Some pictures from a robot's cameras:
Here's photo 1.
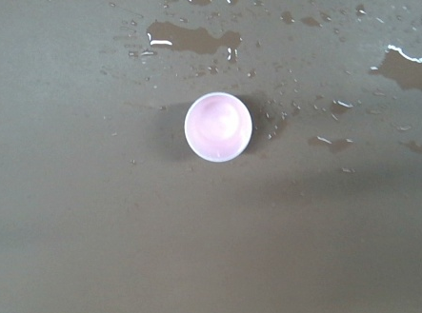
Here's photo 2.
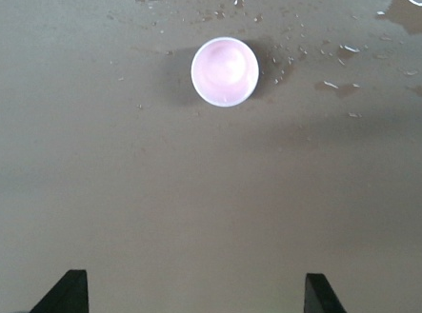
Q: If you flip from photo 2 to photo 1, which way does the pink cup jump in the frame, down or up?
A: down
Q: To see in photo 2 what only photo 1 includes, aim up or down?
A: up
